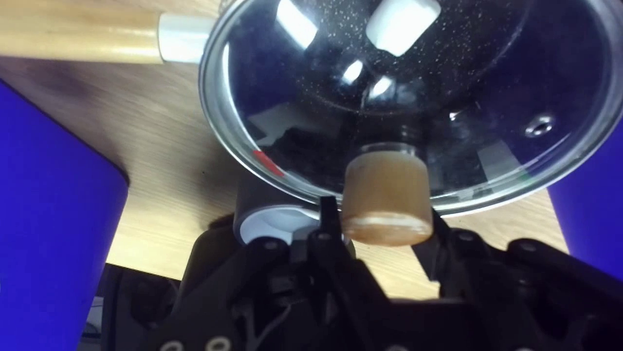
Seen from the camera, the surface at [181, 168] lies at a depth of 13 inches.
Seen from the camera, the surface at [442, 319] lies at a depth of 4 inches.
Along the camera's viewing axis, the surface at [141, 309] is 45 inches out.
